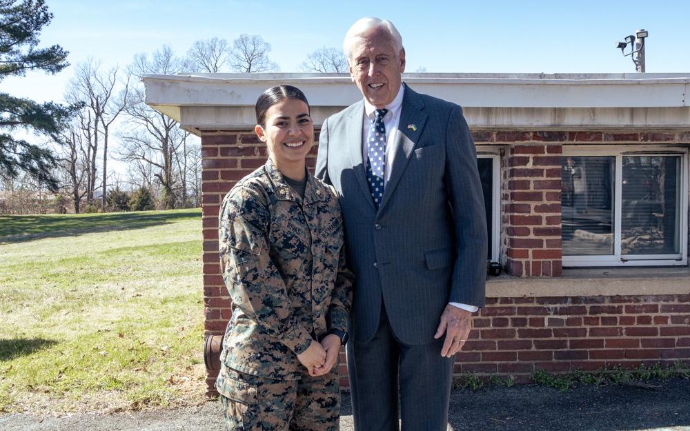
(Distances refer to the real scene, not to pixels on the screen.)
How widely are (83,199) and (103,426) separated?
1524 inches

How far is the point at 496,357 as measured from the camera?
434cm

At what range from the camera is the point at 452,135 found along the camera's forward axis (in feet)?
7.57

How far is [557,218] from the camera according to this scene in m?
4.27

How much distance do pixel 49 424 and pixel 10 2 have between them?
26520 millimetres

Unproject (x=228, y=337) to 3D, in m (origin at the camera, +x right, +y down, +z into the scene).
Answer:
(-0.47, 0.49, 2.18)

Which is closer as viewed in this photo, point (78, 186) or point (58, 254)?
point (58, 254)

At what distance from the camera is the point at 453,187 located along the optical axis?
230 centimetres

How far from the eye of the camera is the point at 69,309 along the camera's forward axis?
7512 millimetres

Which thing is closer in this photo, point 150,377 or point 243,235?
point 243,235

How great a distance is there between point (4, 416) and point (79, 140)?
41.7 metres

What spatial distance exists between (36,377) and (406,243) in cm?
391

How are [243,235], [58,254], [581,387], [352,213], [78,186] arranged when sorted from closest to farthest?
1. [243,235]
2. [352,213]
3. [581,387]
4. [58,254]
5. [78,186]

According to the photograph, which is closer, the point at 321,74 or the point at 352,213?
the point at 352,213

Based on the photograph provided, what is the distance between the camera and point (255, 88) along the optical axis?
393cm

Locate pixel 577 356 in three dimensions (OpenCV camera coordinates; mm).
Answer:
(1862, 1125, 4375)

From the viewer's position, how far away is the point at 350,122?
254 centimetres

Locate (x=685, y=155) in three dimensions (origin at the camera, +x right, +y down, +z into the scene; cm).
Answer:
(287, -51, 461)

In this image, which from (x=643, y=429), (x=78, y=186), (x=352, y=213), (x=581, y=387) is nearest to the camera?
(x=352, y=213)

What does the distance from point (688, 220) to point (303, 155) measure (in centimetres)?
386

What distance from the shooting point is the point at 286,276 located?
213 centimetres

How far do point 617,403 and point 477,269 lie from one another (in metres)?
2.46

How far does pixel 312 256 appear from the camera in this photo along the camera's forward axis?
7.12 feet
